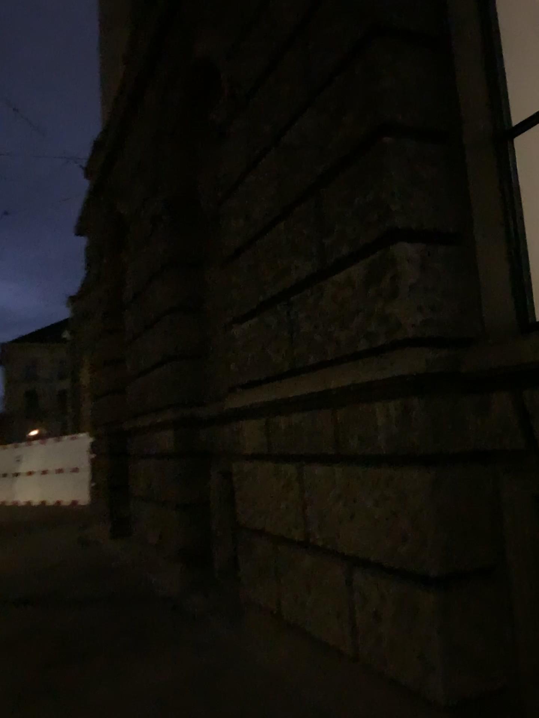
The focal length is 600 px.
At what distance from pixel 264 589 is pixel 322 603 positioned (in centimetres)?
86

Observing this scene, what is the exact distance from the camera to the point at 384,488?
9.23ft

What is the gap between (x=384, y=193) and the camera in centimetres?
288

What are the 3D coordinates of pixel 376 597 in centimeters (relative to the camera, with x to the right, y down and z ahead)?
(52, 118, 288)

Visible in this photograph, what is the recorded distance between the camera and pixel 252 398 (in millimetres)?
4113

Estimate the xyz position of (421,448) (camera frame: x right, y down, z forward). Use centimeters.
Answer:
(68, 44, 269)

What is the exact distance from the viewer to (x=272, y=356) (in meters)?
3.90

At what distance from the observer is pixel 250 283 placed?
421cm

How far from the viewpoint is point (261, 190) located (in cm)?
406

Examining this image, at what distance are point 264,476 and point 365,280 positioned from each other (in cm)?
167

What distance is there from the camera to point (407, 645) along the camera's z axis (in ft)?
8.61

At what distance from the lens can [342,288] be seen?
3162 mm

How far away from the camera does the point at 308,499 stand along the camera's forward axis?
3475mm

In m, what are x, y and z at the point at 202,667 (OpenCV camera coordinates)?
(-0.43, 2.07, 3.93)

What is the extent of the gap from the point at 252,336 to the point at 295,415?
0.83m

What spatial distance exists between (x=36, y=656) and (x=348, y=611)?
2536 millimetres
